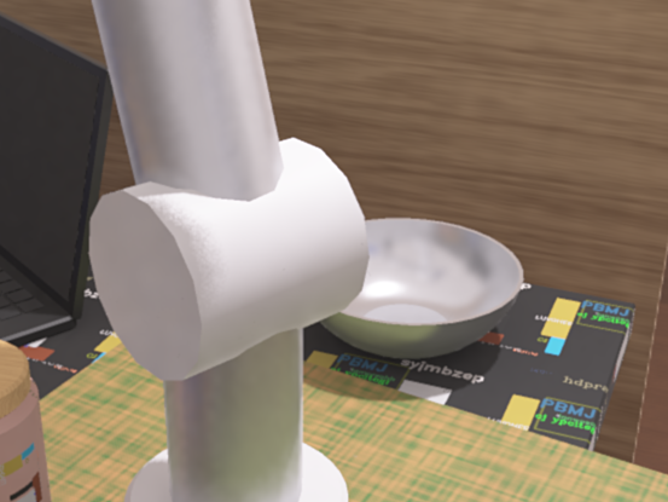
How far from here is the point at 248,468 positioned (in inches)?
23.82

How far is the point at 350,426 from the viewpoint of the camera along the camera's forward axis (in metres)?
0.775

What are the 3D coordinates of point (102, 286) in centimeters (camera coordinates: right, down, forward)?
(-11.9, 1.8, 59.0)

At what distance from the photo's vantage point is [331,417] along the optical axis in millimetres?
784

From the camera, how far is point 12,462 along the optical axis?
1.949 ft

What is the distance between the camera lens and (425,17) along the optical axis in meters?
1.034

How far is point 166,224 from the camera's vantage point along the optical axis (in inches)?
20.62

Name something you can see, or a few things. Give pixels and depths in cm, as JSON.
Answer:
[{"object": "bowl", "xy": [428, 289], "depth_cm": 92.8}]

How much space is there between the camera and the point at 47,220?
0.899 m

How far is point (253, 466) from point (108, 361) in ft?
0.888

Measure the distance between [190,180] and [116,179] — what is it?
71.6 cm

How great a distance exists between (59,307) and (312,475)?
1.013ft

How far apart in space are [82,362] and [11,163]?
19.9cm

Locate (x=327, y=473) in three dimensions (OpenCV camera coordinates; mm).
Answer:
(-4, 130, 673)

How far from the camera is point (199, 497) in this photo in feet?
2.026

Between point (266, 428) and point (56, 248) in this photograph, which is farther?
point (56, 248)
